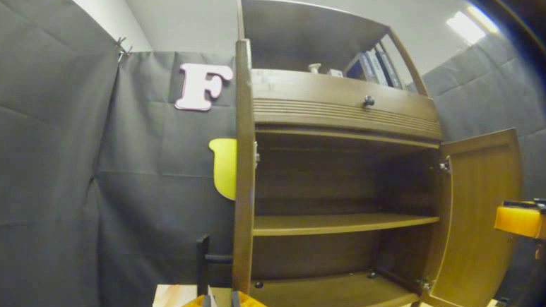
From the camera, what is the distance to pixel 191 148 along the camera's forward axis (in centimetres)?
97.6

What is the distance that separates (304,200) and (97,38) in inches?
52.37

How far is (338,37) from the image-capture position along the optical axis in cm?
87.3

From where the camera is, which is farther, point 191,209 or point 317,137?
point 191,209

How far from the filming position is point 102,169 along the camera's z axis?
757 millimetres

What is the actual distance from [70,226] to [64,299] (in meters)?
0.307

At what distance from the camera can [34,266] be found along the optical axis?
0.929 feet

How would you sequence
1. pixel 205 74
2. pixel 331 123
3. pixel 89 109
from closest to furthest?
pixel 331 123, pixel 89 109, pixel 205 74

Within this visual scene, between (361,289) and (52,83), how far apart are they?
1421 millimetres

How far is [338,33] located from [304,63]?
0.266 meters

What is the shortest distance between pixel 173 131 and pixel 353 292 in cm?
106.2

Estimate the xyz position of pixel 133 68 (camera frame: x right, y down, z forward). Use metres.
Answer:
(-0.721, -0.570, 0.996)

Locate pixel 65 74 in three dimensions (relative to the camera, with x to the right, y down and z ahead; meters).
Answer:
(-0.774, -0.415, 0.563)

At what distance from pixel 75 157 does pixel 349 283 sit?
1182mm

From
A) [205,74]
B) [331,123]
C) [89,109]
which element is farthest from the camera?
[205,74]

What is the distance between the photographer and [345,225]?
466 mm

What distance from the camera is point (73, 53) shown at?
0.602 metres

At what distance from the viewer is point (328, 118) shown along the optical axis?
1.627 feet

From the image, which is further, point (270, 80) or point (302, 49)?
point (302, 49)

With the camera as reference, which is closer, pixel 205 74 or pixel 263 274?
pixel 263 274

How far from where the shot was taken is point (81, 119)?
661 millimetres

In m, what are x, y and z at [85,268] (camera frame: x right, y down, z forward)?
(-0.652, 0.460, 0.497)

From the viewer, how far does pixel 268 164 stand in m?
0.793
